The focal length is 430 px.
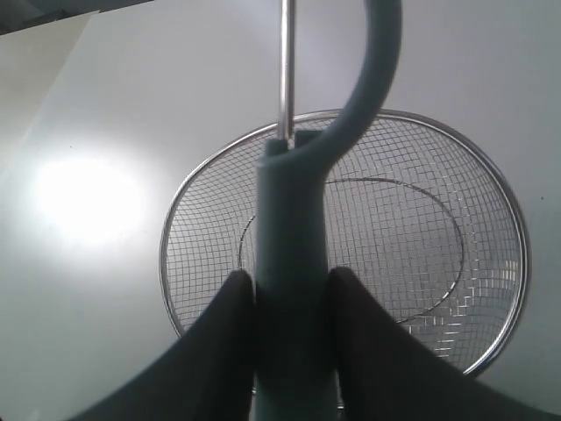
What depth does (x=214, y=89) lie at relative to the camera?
2.023 feet

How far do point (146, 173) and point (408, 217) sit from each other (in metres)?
0.39

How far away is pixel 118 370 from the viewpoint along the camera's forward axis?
475mm

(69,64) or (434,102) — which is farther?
(69,64)

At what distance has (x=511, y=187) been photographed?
334 millimetres

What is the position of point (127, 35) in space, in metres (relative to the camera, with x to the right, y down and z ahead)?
(-0.303, -0.310, 0.869)

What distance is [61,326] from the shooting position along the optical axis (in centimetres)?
56.3

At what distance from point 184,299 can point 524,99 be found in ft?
1.24

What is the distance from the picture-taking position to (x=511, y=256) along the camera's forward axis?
12.42 inches

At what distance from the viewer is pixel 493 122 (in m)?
0.37

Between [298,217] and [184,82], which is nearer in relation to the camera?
[298,217]

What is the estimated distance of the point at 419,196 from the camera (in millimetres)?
375

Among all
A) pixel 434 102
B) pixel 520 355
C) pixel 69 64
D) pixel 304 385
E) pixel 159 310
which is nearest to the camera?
pixel 304 385

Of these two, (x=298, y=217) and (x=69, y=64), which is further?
(x=69, y=64)

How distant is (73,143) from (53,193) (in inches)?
4.01

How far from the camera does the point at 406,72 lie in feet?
1.45

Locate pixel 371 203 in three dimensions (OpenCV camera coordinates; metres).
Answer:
(0.085, 0.011, 0.397)

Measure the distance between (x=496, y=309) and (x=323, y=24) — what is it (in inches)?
15.41

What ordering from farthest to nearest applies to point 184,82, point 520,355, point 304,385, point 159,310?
point 184,82, point 159,310, point 520,355, point 304,385

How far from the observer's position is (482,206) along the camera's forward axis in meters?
0.34

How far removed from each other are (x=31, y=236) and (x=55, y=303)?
170 millimetres

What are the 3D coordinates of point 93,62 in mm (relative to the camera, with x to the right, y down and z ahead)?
(-385, -266, 903)

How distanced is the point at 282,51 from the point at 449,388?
0.56 m
